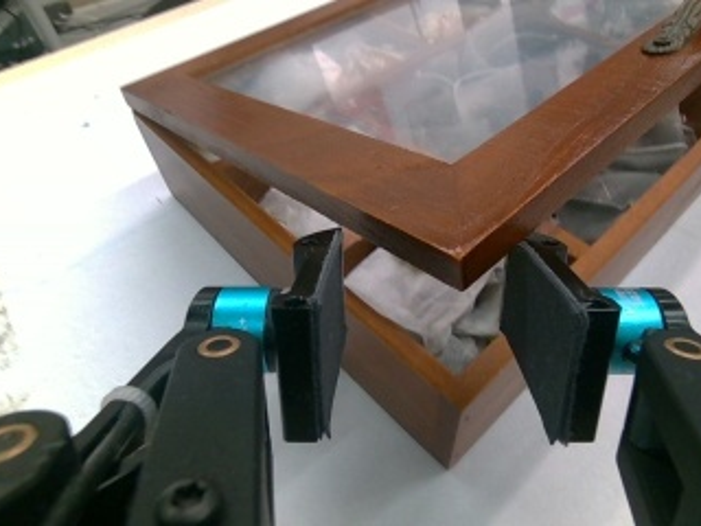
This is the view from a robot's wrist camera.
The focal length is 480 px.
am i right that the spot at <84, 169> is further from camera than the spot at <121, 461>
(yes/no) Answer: Yes
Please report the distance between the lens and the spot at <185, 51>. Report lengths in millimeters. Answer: About 367 millimeters
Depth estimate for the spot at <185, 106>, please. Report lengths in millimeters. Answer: About 191 millimeters
